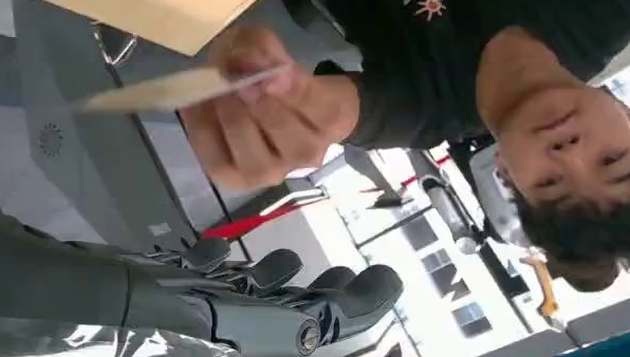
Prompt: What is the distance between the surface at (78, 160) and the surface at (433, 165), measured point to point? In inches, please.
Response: 53.5 in

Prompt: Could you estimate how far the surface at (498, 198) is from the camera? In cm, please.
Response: 170.2 cm

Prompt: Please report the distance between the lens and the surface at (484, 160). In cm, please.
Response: 170.0 cm

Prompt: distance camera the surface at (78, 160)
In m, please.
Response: 1.120 m

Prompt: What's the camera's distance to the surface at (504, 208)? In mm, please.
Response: 1700 mm

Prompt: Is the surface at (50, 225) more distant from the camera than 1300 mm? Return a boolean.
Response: true

